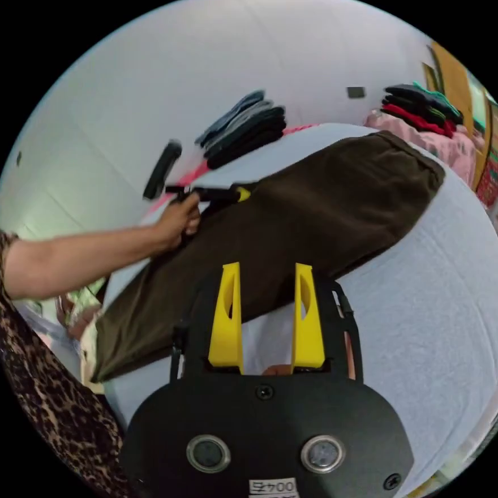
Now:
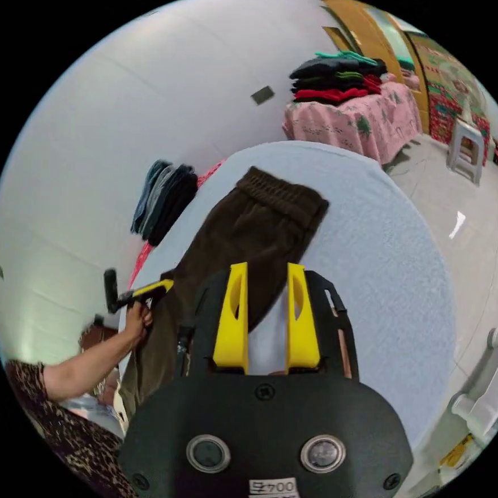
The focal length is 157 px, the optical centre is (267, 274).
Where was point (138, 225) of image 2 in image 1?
[207, 139]
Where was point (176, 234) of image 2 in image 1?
[252, 161]
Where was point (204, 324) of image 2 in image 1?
on the gripper
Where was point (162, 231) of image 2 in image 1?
[227, 158]
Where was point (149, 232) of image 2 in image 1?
[214, 152]
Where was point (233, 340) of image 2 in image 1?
moved
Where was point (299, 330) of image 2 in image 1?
moved
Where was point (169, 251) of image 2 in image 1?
[239, 172]
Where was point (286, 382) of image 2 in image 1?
on the gripper
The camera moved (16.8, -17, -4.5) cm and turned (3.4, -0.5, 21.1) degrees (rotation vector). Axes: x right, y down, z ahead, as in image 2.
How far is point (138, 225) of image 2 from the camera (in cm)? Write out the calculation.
Same point in image 1: (207, 139)
Lens distortion: too large to triangulate
Depth ≈ 54.0 cm
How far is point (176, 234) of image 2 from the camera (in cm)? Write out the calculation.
Same point in image 1: (252, 161)
Lens distortion: too large to triangulate
Depth ≈ 54.0 cm
